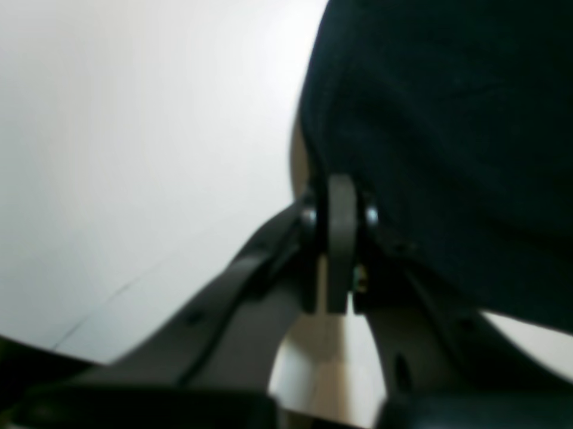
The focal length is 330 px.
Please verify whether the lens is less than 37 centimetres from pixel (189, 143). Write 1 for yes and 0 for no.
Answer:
1
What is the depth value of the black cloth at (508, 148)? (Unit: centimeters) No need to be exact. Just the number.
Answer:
15
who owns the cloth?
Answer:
can't tell from the photo
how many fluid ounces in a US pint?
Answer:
There are 16 US fluid ounces in a US pint.
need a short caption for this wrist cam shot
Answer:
Blurry close-up of a gripper at the edge of a dark cloth on a pale surface.
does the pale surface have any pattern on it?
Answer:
No bold pattern, it looks mostly plain and smooth.
